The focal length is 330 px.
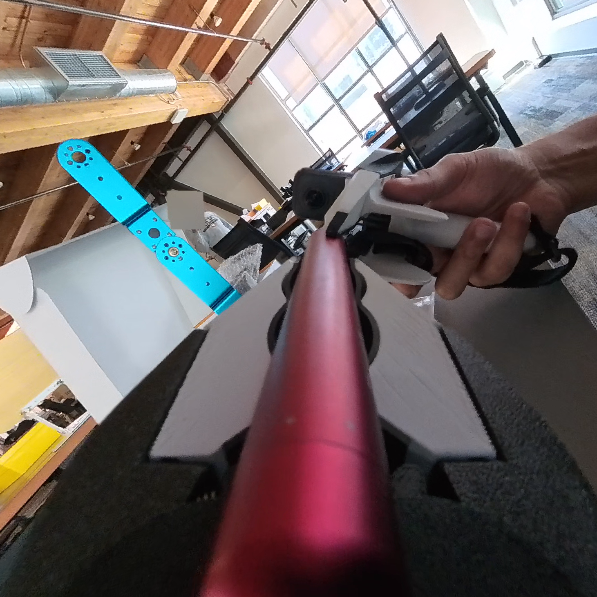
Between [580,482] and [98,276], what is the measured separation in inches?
27.05

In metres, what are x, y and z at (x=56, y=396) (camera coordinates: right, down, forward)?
(-1.053, 0.428, 1.571)

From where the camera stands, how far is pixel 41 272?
1.469ft

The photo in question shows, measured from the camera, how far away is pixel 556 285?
0.221 metres

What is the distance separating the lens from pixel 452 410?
0.226 feet

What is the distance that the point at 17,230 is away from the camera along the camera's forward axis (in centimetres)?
534.4

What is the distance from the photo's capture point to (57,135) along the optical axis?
3.455 meters

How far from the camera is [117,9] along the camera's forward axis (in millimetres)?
3233

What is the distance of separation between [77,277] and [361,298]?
0.595 metres

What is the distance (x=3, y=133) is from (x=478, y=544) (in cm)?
404.2

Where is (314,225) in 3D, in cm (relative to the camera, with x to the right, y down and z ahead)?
(14.9, -59.0, 263.4)

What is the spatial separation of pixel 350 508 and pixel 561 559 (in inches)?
1.30

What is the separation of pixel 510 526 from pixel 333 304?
6.0 centimetres

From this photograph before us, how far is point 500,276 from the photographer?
8.18 inches

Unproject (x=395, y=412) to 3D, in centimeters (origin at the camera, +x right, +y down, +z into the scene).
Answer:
(2.1, 2.4, 6.9)

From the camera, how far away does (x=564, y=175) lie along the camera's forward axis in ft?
0.726

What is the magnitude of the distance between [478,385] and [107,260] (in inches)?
27.09

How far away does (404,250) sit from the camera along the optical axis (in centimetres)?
21.9
